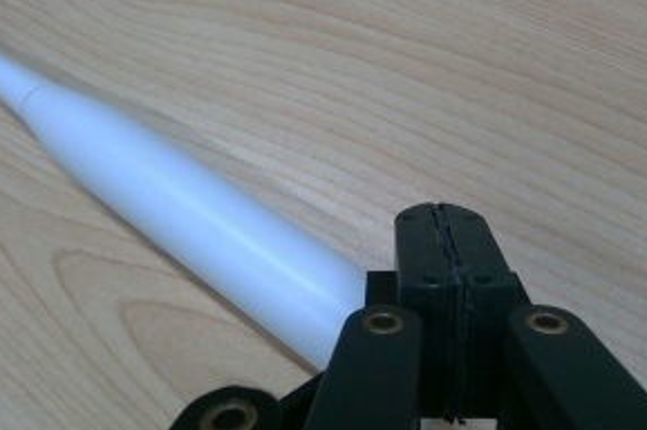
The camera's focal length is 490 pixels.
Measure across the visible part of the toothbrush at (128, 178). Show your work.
Actual span ~ 2.5 cm
Edges: (110, 204), (161, 136)
Span in the image = sqrt((161 - 110)**2 + (204 - 136)**2) = 85 px
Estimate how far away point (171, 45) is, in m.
0.176
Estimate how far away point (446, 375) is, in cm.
7.8
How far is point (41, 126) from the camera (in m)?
0.153
